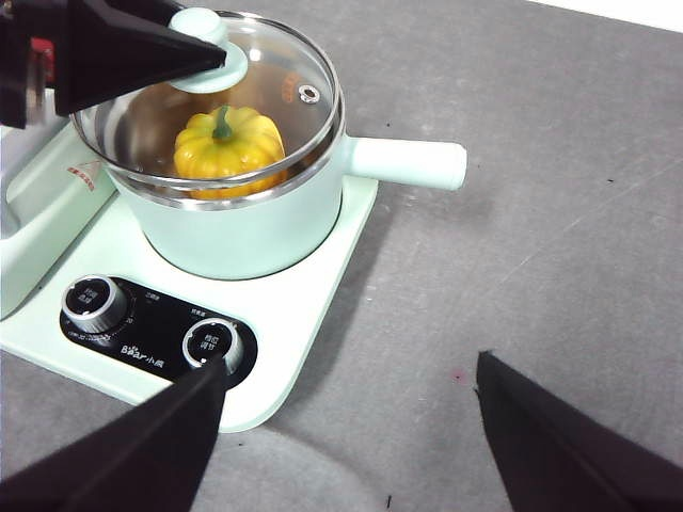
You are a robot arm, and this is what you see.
**Question:** Do I correct left or right to get aligned with the pumpkin at <228, 146>?
**Answer:** left

**Question:** Would the pumpkin at <228, 146> remain out ahead of the end effector after it moves 37 cm forward? (Y/N)
**Answer:** N

**Question:** Teleop check: in the wrist view, should I jog up or down to line up with the pumpkin at <228, 146>, and how far? Report lengths in centimetres.
**Answer:** up by 2.1 cm

